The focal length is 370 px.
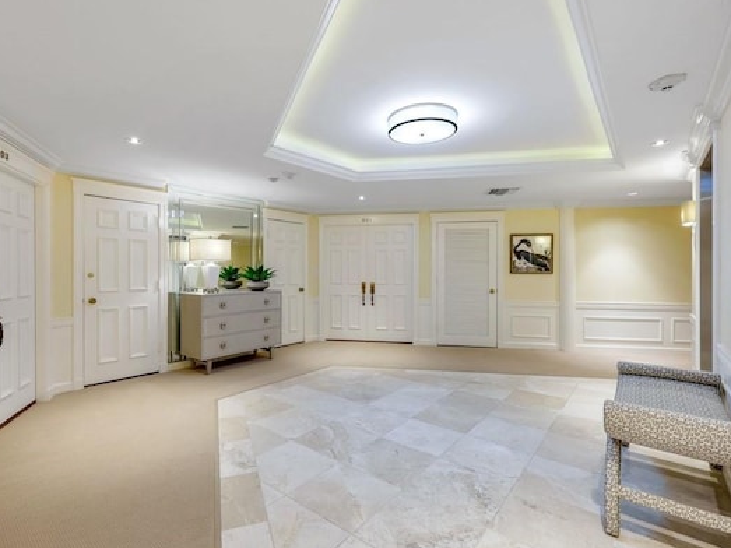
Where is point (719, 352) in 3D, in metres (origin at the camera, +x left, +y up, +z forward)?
(-2.18, -0.49, 2.49)

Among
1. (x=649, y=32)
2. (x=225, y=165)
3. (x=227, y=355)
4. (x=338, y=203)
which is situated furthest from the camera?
(x=338, y=203)

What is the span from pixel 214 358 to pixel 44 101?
3.00m

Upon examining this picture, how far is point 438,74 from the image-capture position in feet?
7.73

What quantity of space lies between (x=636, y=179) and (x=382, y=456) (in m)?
4.17

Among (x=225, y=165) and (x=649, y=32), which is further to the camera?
(x=225, y=165)

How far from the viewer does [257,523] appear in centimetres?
179

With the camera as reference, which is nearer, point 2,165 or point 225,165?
point 2,165

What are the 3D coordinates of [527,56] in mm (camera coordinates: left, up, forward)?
(-913, 1240, 2187)

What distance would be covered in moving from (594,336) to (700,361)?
274cm

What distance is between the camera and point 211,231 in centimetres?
481

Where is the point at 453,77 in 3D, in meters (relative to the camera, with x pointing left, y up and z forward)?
(-0.55, 1.24, 2.40)

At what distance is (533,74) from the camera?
7.82 ft

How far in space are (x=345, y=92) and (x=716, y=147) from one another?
7.82ft

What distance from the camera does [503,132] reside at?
3.37 metres

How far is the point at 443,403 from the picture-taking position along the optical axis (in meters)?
3.48

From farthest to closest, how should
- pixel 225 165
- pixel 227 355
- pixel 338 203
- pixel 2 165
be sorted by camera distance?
1. pixel 338 203
2. pixel 227 355
3. pixel 225 165
4. pixel 2 165

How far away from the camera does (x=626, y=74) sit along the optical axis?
83.4 inches

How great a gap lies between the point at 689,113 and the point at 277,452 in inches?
139

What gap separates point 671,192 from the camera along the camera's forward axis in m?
5.14

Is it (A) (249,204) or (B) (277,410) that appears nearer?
(B) (277,410)

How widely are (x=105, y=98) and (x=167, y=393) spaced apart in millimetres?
2710

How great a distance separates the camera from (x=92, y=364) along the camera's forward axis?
3.80 m
